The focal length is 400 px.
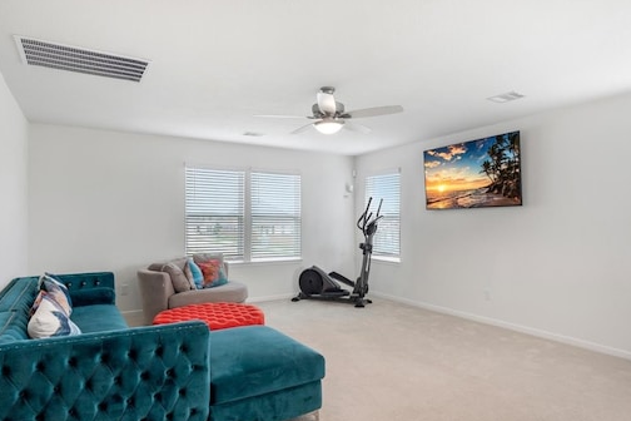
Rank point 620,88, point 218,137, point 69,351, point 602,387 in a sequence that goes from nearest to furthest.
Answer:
point 69,351 → point 602,387 → point 620,88 → point 218,137

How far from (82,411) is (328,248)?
5.46 m

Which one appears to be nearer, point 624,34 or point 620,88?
point 624,34

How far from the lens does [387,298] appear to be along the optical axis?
671cm

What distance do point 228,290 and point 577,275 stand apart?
410 cm

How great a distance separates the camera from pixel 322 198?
7226 mm

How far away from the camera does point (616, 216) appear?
3847mm

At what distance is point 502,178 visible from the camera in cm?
482

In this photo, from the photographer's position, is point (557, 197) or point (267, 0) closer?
point (267, 0)

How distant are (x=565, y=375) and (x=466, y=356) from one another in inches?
33.4

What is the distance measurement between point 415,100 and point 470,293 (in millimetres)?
2780

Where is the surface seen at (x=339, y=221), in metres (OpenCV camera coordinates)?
(0.46, 0.20, 7.41)

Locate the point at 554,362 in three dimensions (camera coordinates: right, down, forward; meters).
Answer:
(2.25, 1.43, 3.63)

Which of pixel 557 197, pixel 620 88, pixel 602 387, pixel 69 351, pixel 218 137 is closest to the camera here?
pixel 69 351

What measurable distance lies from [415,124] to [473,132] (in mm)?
882

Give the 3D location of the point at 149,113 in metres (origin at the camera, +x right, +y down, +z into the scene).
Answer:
(-1.87, -1.09, 4.66)

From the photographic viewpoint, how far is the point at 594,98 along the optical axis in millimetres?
3959

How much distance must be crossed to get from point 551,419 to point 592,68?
8.84 feet

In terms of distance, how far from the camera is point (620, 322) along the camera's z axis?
3.78 m

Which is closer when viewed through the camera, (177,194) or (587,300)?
(587,300)

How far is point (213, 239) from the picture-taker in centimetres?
625

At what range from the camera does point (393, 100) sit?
4.07 m

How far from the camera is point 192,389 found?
226cm
